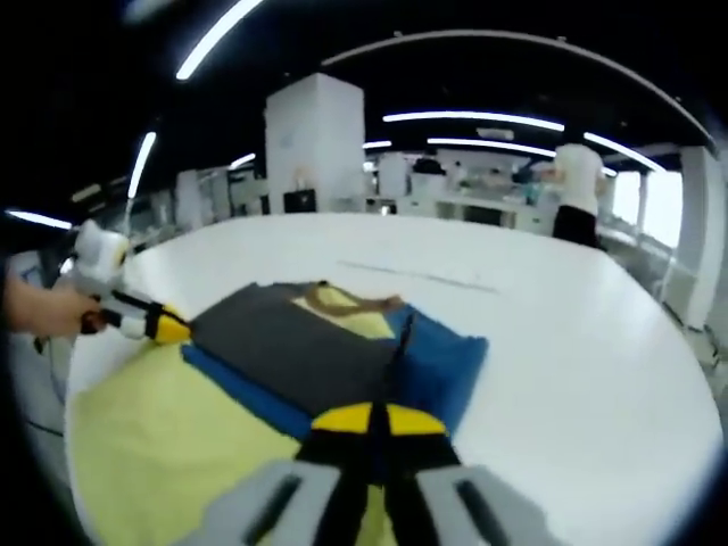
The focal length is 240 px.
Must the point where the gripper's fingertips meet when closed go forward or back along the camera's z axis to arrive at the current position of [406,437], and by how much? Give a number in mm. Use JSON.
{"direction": "back", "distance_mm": 48}

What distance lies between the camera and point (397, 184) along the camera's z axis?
2.268m

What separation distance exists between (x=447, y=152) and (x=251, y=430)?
680.5cm

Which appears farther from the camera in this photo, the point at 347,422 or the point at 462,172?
the point at 462,172

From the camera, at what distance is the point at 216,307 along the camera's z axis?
0.949ft

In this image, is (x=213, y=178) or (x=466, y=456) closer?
(x=466, y=456)

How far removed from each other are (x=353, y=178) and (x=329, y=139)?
65.3 cm

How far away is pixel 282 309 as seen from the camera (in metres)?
0.283

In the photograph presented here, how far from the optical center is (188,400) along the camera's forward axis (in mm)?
148

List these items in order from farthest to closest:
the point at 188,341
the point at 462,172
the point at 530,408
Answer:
1. the point at 462,172
2. the point at 188,341
3. the point at 530,408

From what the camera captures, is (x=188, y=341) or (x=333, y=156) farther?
(x=333, y=156)

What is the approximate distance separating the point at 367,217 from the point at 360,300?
2.426ft

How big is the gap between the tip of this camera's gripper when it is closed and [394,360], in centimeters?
6.8

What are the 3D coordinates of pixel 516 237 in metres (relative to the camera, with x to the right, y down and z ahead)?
(0.474, -0.192, 0.672)

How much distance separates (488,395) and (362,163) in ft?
11.709

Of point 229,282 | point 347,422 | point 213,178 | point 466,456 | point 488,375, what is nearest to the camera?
point 347,422

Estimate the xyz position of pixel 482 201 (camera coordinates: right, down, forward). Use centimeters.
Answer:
(109.4, -93.4, 208.5)

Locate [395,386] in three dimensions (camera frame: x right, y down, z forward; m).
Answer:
(0.016, 0.067, 0.167)

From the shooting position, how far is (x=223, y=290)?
1.186 ft

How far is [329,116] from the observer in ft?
7.649

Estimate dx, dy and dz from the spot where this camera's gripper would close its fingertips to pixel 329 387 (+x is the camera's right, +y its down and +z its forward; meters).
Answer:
(-0.045, 0.015, 0.044)

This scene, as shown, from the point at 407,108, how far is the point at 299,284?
5185 millimetres

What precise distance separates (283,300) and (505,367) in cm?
27.5

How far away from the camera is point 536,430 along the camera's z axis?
12.3cm

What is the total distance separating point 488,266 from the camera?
0.419m

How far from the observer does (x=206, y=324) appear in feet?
0.811

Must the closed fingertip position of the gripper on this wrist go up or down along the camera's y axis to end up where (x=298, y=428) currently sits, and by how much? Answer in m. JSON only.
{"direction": "down", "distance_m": 0.034}
